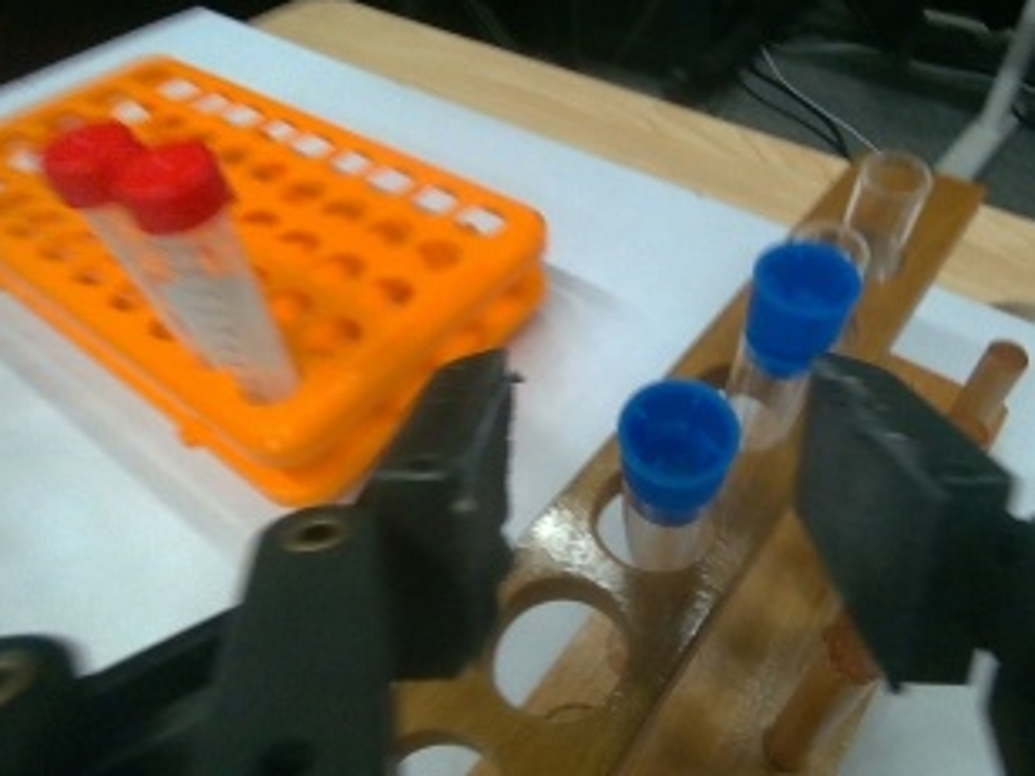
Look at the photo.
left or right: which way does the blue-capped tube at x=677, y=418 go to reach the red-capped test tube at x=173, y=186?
left
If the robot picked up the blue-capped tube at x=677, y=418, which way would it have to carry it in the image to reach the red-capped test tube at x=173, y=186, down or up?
up
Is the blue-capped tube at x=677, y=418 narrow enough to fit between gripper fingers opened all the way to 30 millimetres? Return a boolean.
true
